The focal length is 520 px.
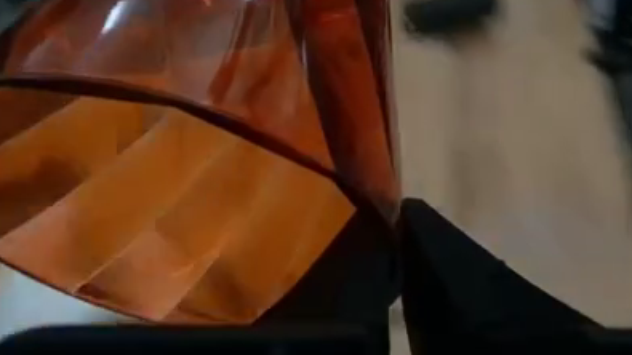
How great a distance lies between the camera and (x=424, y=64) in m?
0.64

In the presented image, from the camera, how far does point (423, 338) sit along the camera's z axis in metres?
0.08

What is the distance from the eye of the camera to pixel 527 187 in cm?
58.7

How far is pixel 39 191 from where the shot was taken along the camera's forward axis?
12.3cm

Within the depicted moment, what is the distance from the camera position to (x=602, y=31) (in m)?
0.73

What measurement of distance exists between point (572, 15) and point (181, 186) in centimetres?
78.2

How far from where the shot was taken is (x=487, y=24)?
2.421ft

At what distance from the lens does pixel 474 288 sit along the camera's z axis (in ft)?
0.22

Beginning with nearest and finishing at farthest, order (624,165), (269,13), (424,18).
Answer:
(269,13)
(624,165)
(424,18)

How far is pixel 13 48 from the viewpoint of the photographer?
9.2 centimetres

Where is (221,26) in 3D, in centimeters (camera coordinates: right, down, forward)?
(-1.7, -2.7, 9.4)

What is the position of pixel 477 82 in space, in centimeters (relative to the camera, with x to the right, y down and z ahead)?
(21.8, -12.8, 67.7)

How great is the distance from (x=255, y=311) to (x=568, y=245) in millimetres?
505

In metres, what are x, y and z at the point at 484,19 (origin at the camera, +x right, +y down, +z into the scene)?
(0.231, -0.217, 0.686)

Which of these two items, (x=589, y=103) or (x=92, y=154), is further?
(x=589, y=103)

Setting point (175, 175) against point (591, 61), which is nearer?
point (175, 175)

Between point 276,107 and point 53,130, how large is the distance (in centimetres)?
6.1

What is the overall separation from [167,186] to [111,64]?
0.06 m

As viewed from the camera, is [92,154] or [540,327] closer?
[540,327]

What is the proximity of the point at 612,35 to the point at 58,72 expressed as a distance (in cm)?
84.0

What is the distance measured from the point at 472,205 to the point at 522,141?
0.12 m

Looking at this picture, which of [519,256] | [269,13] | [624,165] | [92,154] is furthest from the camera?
[624,165]

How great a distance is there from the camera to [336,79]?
0.10m
